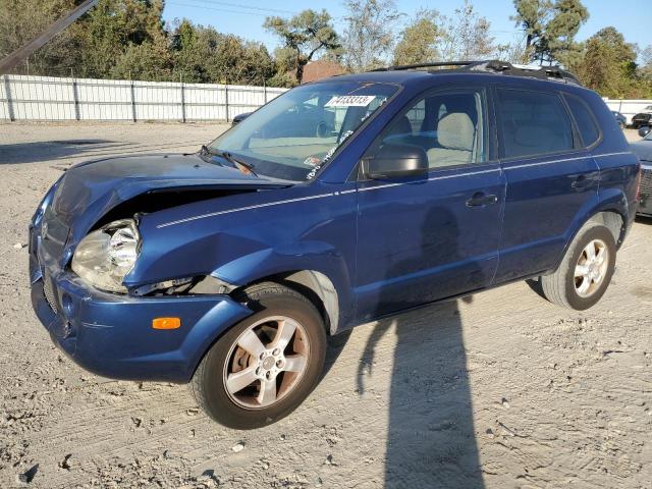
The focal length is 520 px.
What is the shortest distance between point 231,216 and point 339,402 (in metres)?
1.33

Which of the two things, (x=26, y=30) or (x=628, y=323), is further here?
(x=26, y=30)

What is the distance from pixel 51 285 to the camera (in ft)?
8.73

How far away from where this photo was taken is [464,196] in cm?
340

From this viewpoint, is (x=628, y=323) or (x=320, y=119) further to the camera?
(x=628, y=323)

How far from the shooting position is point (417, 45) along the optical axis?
2394cm

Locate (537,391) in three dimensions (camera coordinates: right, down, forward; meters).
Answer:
(1.34, 0.93, 3.30)

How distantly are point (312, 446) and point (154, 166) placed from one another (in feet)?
6.04

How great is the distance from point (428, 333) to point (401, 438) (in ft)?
4.33

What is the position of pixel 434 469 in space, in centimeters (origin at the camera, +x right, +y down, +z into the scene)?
(54, 112, 259)

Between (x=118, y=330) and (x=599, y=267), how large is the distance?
406 cm

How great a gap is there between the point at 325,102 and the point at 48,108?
977 inches

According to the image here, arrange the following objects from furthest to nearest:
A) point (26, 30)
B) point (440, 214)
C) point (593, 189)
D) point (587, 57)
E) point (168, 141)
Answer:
1. point (587, 57)
2. point (26, 30)
3. point (168, 141)
4. point (593, 189)
5. point (440, 214)

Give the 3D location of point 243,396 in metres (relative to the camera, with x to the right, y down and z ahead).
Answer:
(-0.44, 0.82, 2.82)

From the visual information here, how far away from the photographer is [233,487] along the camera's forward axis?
2432mm

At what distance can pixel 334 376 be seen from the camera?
340 centimetres

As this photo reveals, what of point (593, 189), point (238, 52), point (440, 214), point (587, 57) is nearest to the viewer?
point (440, 214)

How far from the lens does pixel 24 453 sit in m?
2.58

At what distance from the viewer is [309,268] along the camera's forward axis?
9.19ft

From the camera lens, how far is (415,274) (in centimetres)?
332

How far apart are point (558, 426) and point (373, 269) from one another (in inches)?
53.8

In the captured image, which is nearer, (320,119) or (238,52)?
(320,119)

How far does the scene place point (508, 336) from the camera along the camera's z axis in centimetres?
405
